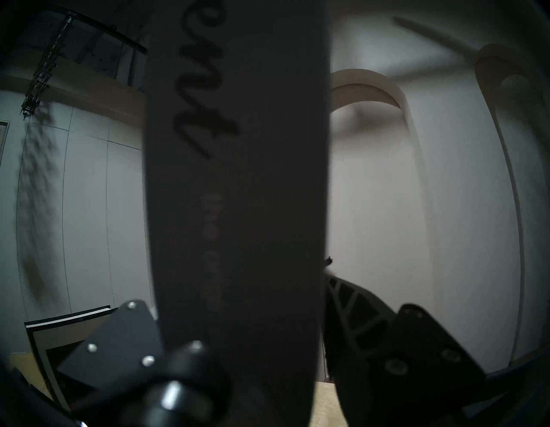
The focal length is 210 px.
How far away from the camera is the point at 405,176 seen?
1296mm

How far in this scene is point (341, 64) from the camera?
1336 millimetres

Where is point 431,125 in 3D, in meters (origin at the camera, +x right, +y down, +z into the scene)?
(0.928, -0.517, 1.080)

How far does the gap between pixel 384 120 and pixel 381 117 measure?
33 mm

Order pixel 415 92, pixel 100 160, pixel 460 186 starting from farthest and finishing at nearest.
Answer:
pixel 100 160 > pixel 415 92 > pixel 460 186

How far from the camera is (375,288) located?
1.351m

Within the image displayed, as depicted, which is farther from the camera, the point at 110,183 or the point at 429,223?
the point at 110,183

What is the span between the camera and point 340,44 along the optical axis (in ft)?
4.398

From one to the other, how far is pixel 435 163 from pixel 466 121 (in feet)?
1.081

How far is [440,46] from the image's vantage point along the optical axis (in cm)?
102.9

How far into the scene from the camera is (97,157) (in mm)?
1738

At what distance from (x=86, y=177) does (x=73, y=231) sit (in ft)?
1.631

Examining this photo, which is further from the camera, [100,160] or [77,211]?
[100,160]

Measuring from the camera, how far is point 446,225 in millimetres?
1030

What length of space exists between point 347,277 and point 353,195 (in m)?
0.575

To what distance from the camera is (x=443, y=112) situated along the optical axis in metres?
1.047

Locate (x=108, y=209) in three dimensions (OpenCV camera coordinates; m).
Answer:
(-1.541, -0.049, 1.806)

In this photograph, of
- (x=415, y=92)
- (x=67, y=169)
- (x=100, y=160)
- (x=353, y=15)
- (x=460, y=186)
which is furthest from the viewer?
(x=100, y=160)

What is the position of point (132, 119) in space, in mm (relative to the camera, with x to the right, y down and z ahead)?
(-1553, -1047, 2104)

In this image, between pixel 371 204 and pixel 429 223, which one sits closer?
pixel 429 223

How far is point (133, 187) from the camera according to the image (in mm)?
2069

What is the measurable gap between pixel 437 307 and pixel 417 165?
91.1 centimetres

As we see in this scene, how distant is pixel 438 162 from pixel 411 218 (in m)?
0.386
